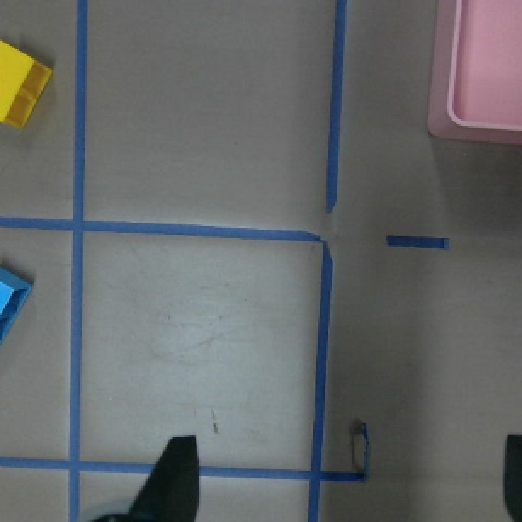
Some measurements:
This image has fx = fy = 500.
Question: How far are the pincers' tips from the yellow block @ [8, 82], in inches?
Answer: 17.7 inches

